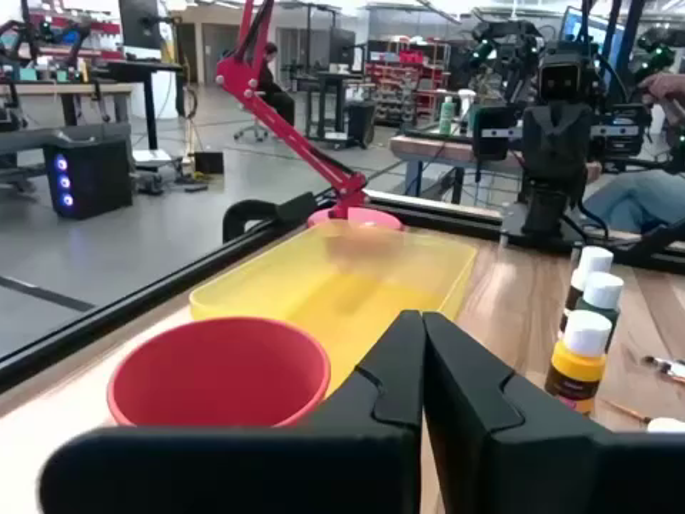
The 3D distance between pixel (190,222) and pixel (52,200) comes to 0.92 m.
As the crow flies, pixel (483,481) to pixel (130,106) is 4.75 m.
The distance from the camera to pixel (483,481) is 0.06 m.
From pixel (33,116) to pixel (266,336) it is 4.16 m.
